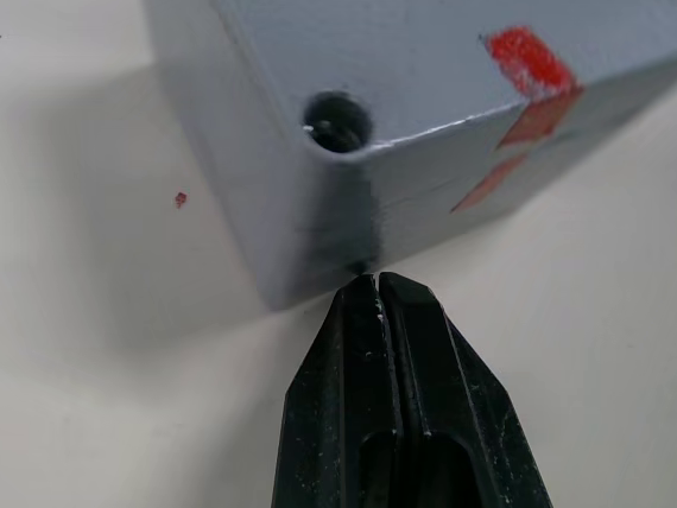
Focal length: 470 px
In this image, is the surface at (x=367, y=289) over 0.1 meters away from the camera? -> no
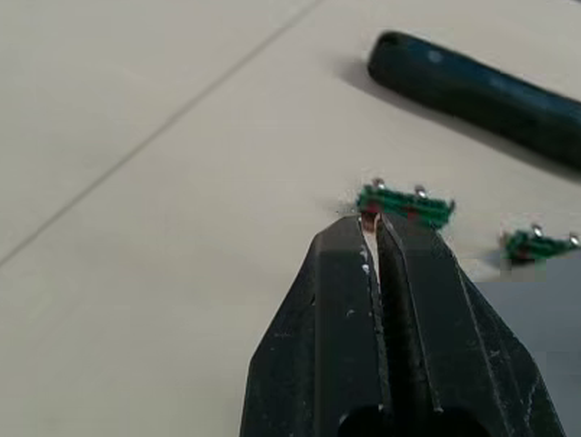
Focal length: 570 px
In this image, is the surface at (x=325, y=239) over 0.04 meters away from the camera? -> yes
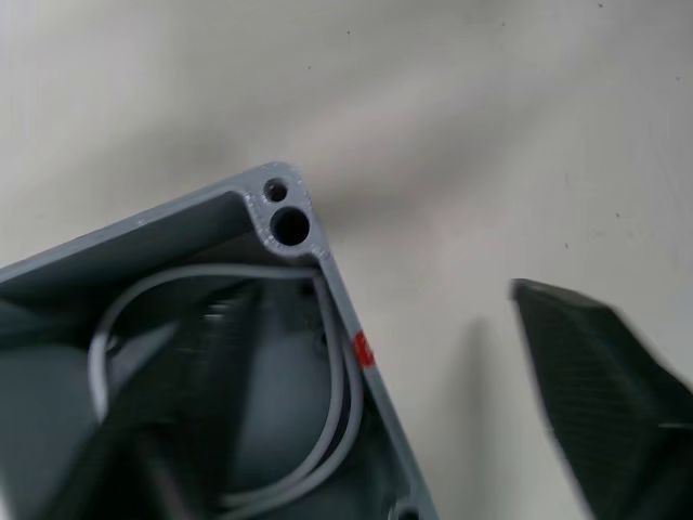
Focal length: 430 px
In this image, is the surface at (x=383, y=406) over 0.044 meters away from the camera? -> yes
